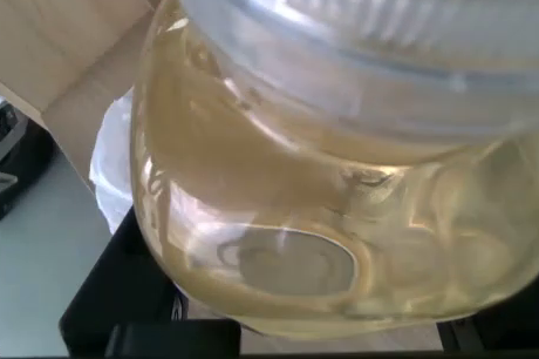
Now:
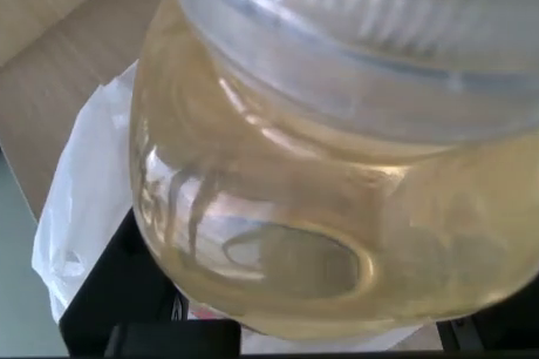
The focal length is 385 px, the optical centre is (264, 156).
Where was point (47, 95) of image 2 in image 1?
[86, 115]
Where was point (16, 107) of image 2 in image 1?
[68, 124]
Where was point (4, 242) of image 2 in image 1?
[52, 247]
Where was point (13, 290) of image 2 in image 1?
[62, 283]
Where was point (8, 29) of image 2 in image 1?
[58, 77]
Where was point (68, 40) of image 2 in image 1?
[96, 80]
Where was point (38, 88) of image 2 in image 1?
[80, 111]
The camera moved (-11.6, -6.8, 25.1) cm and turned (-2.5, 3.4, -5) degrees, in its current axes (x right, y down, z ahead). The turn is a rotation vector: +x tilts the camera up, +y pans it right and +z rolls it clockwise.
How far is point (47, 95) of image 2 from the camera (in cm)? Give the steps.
Same point in image 1: (86, 115)
Lens distortion: small
Without the rotation = (86, 115) rotated by (2.5, -3.4, 5) degrees = (61, 79)
Parallax in y = 79 − 95 = -16 px
Pixels from centre = 79 − 156 = -77 px
Depth = (focal length × move down − pixels from centre × move ahead) / parallax = (385 × (-6.8) − (-77) × 25.1) / (-16) = (-2618 − (-1932.7)) / (-16) = -685.3 / (-16) = 42.8 cm
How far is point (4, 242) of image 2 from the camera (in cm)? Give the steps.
Same point in image 1: (52, 247)
Lens distortion: small
Without the rotation = (52, 247) rotated by (2.5, -3.4, 5) degrees = (16, 212)
Parallax in y = 212 − 242 = -30 px
Pixels from centre = 212 − 156 = 56 px
Depth = (focal length × move down − pixels from centre × move ahead) / parallax = (385 × (-6.8) − 56 × 25.1) / (-30) = (-2618 − 1405.6) / (-30) = -4023.6 / (-30) = 134.1 cm
